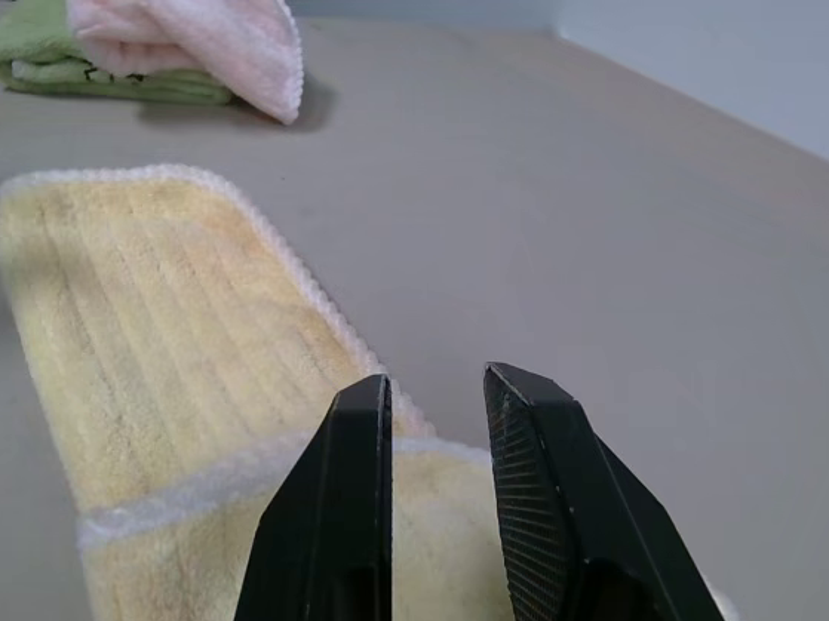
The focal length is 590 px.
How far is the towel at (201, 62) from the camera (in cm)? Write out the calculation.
Real size: about 13.7 cm
Opposite edges: (95, 62), (301, 62)
Size in pixels = 301 - 95 = 206 px
Depth = focal length * real size / size in pixels = 590 * 13.7 / 206 = 39.2 cm
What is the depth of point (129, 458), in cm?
17.7
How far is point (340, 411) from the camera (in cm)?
7.9
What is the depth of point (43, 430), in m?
0.19
